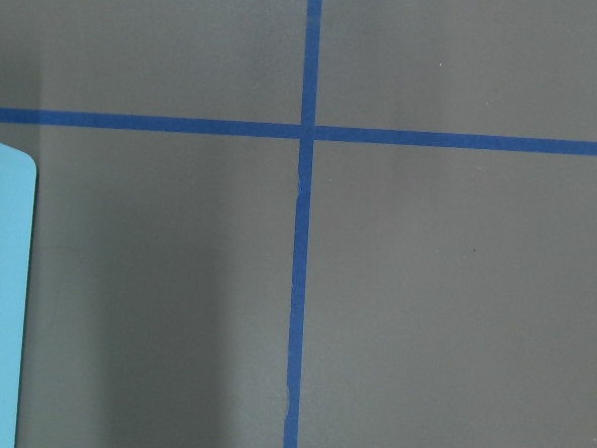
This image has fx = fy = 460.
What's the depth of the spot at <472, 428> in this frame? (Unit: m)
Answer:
0.353 m
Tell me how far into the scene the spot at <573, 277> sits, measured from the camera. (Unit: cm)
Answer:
35.2 cm
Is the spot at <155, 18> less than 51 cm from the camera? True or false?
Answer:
True
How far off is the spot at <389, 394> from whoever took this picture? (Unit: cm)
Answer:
35.1 cm
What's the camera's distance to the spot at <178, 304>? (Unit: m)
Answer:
0.345 m
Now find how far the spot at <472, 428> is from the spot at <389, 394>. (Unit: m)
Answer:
0.071 m
